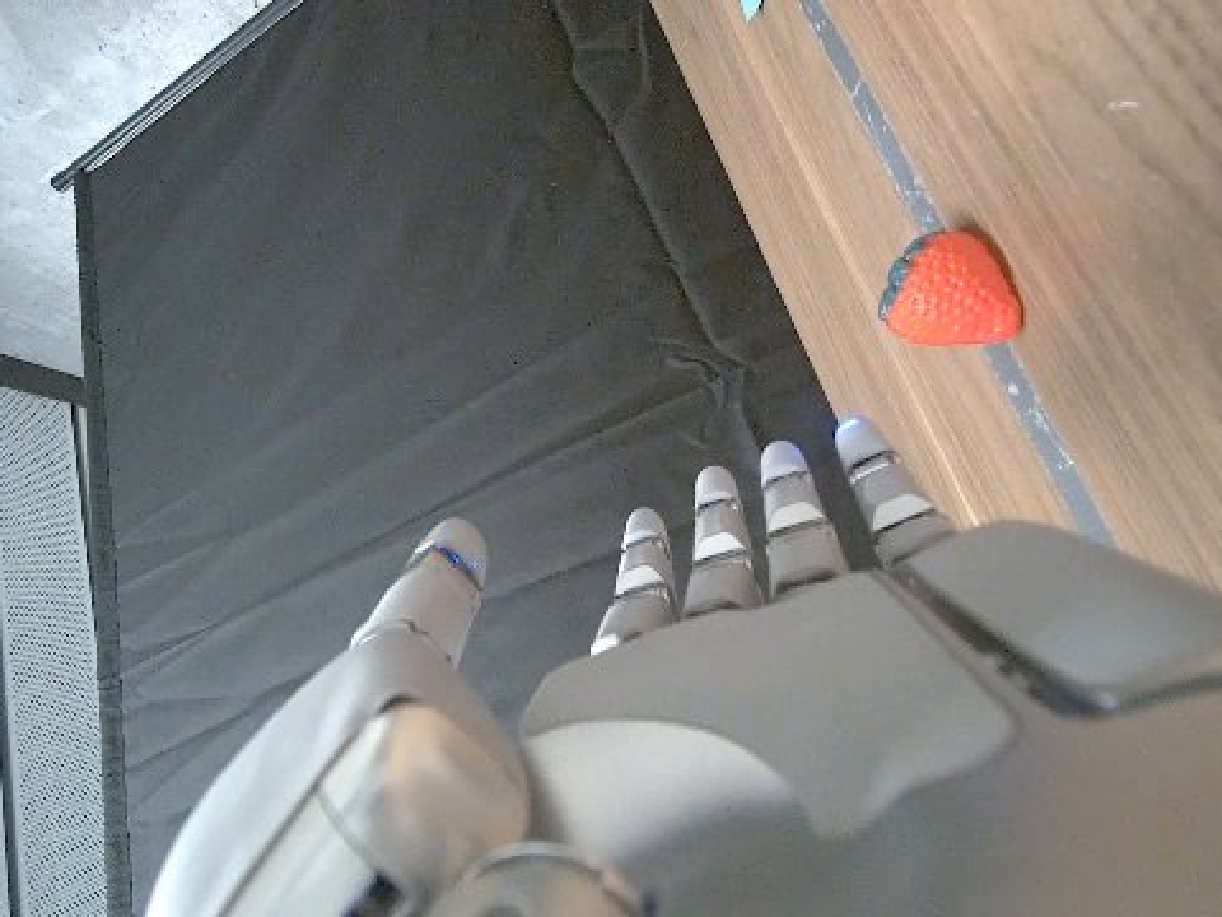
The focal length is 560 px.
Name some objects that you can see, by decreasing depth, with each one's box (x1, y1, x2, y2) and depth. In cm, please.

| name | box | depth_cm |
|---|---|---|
| black fabric curtain | [76, 0, 853, 909] | 62.7 |
| red toy strawberry | [878, 232, 1021, 346] | 21.6 |

